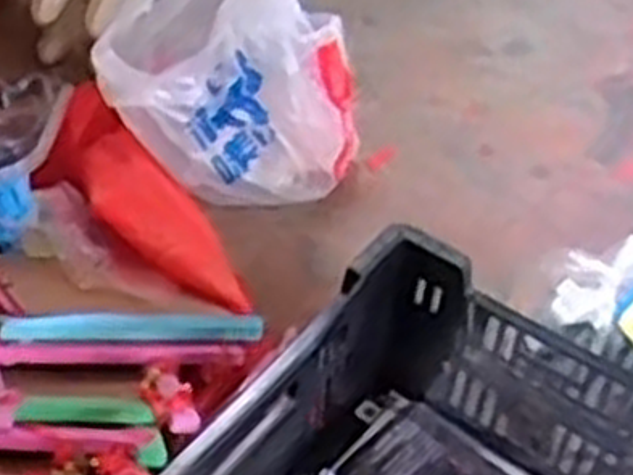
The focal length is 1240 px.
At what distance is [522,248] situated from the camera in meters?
1.26

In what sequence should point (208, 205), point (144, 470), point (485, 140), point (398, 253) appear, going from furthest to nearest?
point (485, 140) → point (208, 205) → point (398, 253) → point (144, 470)

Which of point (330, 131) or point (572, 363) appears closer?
point (572, 363)

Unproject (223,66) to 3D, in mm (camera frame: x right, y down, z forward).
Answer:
(-87, -160, 1150)

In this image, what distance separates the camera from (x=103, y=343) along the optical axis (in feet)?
3.12

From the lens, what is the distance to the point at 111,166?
116.2 centimetres

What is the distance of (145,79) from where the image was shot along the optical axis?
1.12 metres

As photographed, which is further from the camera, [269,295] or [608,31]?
[608,31]

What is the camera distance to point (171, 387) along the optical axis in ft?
3.04

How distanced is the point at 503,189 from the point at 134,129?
0.40m

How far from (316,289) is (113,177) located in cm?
21.7

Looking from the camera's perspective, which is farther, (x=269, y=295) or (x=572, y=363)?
(x=269, y=295)

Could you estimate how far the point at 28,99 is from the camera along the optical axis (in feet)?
3.56

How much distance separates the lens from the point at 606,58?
1.52 metres

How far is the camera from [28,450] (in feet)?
2.76

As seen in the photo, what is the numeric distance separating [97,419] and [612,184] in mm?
681

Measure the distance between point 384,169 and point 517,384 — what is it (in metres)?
0.42

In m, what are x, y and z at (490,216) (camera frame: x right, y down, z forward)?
(0.179, -0.022, 1.298)

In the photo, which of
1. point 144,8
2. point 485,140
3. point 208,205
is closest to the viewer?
point 144,8

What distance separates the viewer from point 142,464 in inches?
33.73

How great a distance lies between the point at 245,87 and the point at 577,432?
0.45 metres

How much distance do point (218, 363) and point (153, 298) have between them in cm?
7.5

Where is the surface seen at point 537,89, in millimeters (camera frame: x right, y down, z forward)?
(259, -175, 1477)
